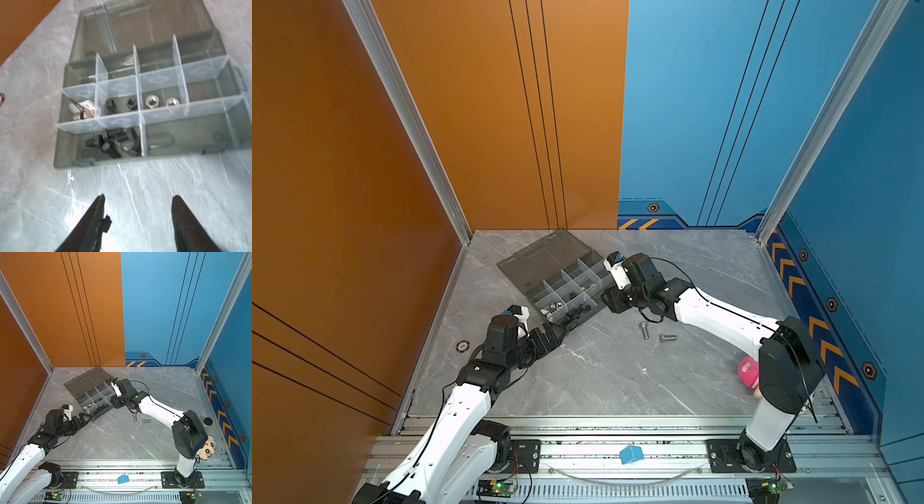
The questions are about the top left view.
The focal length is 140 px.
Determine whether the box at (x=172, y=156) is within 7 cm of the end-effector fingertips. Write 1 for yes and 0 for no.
0

